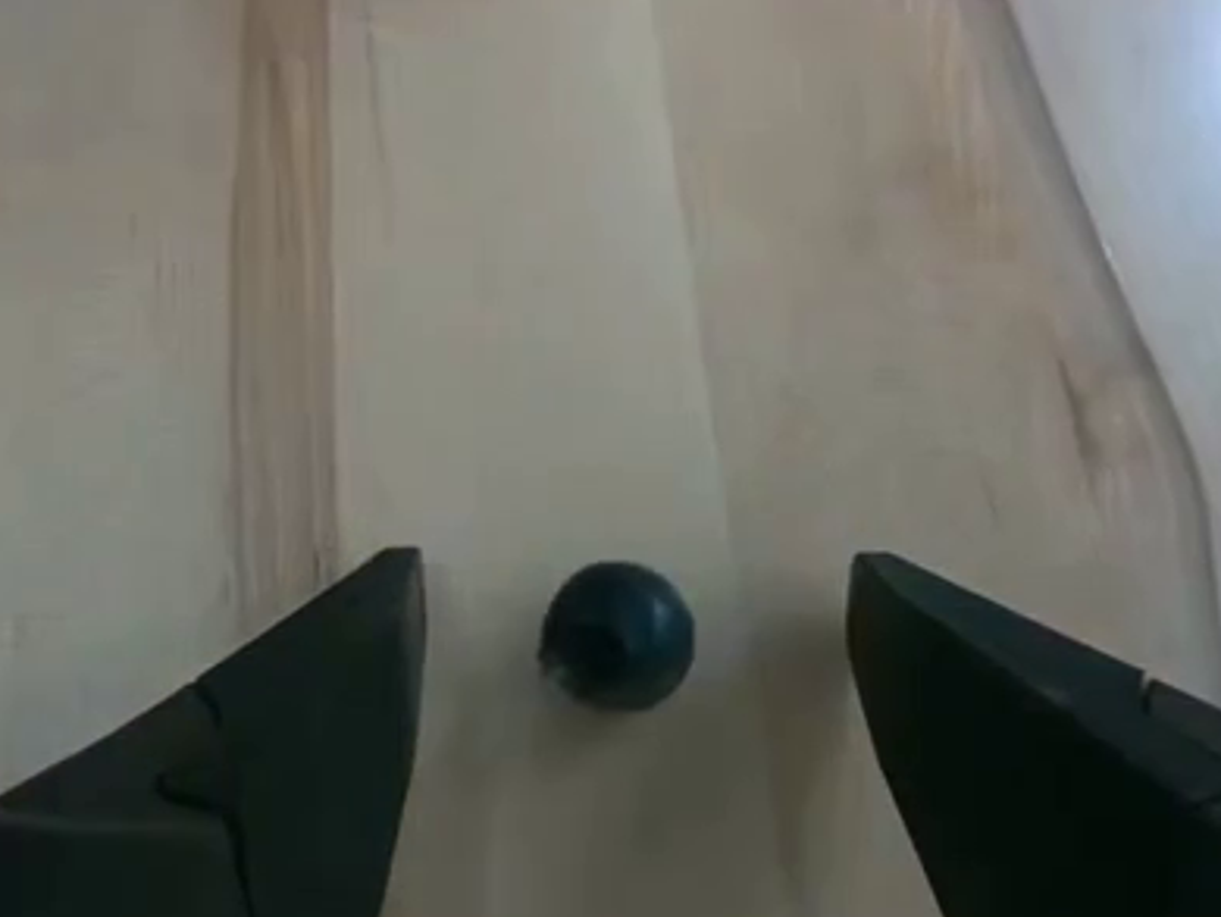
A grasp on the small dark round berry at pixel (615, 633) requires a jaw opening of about 0.6 in.
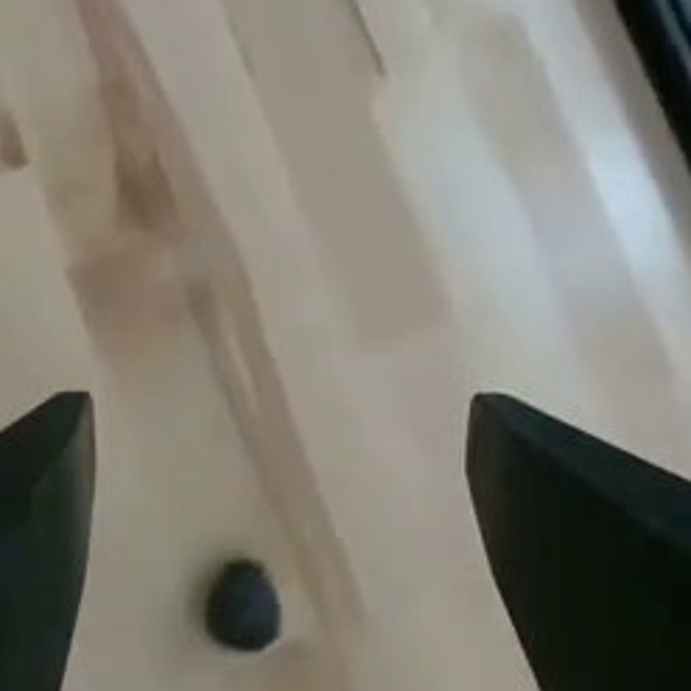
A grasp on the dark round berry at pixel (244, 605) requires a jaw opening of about 1.0 in.
